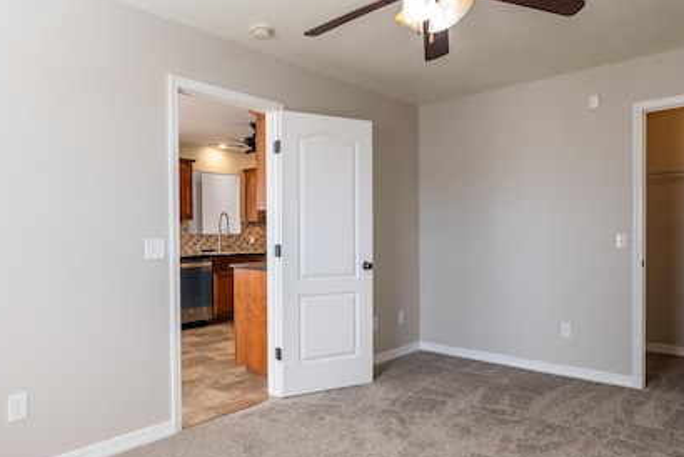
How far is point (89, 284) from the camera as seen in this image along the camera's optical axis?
102 inches

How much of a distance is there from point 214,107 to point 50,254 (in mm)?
3061

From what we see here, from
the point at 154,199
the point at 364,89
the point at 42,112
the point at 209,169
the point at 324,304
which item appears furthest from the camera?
the point at 209,169

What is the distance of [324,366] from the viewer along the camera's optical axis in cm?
373

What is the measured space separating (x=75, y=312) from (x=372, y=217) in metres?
2.52

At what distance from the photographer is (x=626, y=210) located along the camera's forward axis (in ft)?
12.8

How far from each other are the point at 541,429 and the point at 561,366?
1.39m

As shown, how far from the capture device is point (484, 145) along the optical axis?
15.3 feet

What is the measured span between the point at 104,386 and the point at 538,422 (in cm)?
259

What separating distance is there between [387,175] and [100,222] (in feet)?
9.12

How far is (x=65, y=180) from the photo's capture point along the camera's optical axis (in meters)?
2.53

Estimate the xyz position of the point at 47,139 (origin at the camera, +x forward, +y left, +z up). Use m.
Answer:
(2.47, 1.48, 0.44)

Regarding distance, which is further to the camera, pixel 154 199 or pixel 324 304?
pixel 324 304

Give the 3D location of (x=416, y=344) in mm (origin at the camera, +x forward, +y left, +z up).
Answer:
(5013, -757, -1200)

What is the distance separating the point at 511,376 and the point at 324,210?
2096 millimetres

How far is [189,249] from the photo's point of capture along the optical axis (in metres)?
7.27

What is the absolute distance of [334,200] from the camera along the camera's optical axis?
384cm

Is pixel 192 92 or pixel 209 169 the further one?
pixel 209 169

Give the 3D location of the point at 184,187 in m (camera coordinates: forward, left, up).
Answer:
(7.01, 2.25, 0.56)

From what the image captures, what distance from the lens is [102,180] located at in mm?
2673

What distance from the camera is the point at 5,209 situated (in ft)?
7.57

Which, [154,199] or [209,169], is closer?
[154,199]

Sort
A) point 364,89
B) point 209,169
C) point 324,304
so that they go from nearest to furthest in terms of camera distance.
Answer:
point 324,304 < point 364,89 < point 209,169
